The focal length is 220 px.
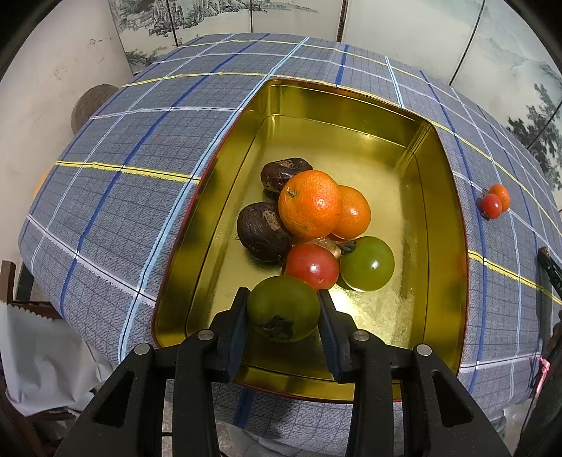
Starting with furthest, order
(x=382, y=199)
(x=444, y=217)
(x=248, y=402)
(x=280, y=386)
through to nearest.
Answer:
1. (x=382, y=199)
2. (x=444, y=217)
3. (x=248, y=402)
4. (x=280, y=386)

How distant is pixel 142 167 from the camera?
18.6 centimetres

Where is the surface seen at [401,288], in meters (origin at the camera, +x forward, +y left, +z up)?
(0.145, -0.092, -0.039)

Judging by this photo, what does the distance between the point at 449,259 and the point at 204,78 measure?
0.393m

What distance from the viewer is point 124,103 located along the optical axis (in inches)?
9.78

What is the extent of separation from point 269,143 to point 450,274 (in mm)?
192

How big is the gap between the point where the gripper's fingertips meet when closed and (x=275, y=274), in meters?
0.020

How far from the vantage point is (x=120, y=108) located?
24.2cm

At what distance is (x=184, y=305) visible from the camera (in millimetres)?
124

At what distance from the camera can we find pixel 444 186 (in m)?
0.139

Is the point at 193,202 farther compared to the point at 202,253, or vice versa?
the point at 202,253

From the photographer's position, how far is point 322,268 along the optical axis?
0.124m

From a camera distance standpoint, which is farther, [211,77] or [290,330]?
[211,77]

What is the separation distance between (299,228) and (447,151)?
264mm

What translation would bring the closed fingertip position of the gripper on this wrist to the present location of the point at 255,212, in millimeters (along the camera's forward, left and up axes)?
(0, 16, 50)

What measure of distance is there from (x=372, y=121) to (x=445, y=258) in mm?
152

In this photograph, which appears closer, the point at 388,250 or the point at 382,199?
the point at 388,250

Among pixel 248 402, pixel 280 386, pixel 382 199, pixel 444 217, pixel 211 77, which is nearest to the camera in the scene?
pixel 280 386

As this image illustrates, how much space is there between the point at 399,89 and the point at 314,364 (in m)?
0.419

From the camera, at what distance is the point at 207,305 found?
137 mm

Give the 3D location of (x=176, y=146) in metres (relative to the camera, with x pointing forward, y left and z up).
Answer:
(0.196, 0.113, 0.098)

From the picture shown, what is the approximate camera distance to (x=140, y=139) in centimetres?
20.5

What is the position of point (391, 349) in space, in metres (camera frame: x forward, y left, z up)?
(0.069, -0.043, -0.044)

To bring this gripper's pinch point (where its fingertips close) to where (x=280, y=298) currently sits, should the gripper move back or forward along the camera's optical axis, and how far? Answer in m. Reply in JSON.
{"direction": "back", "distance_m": 0.033}

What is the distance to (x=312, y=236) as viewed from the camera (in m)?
0.122

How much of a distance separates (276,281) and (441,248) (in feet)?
0.437

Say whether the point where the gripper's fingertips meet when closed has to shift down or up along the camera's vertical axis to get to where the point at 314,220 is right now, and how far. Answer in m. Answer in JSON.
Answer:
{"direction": "up", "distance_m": 0.044}
